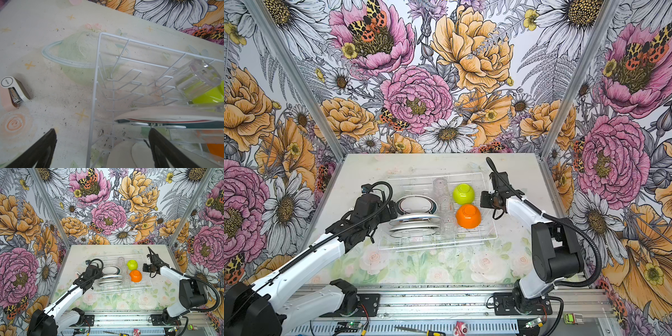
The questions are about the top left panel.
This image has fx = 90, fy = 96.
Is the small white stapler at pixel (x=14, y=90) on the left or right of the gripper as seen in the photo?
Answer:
left
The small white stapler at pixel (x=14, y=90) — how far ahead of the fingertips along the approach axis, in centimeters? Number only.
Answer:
11.3
